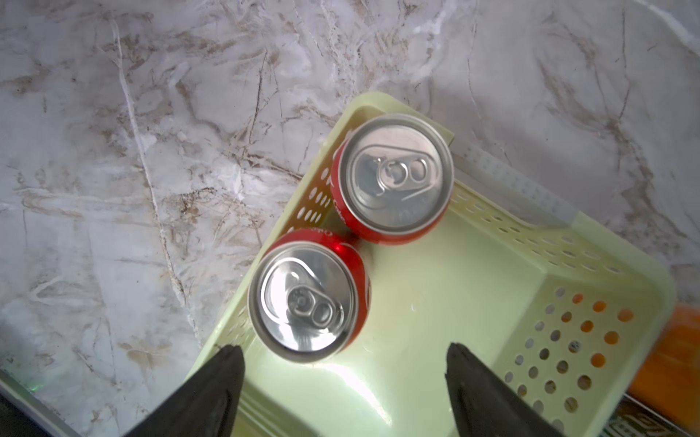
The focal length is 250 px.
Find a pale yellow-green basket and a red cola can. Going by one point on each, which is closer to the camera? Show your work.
Pale yellow-green basket: pixel (552, 298), depth ≈ 19.6 cm
Red cola can: pixel (392, 173), depth ≈ 11.9 cm
Depths: 11.9 < 19.6
Closer: red cola can
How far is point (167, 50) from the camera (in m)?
0.261
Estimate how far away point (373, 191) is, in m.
0.119
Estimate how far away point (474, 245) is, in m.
0.220
